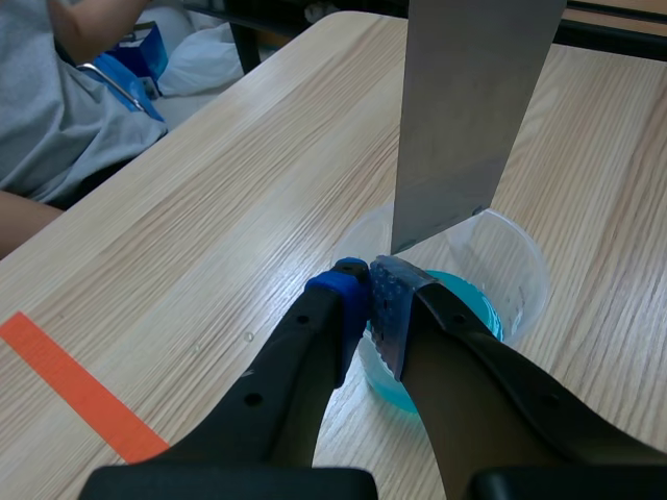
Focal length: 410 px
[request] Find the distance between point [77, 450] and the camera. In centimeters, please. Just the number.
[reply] 23.5
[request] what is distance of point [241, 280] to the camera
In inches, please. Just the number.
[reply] 11.7
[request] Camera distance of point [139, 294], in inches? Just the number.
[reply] 11.8
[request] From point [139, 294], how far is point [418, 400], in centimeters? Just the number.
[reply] 26.0
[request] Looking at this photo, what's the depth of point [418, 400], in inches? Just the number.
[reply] 3.9
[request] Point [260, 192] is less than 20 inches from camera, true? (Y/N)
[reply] Y
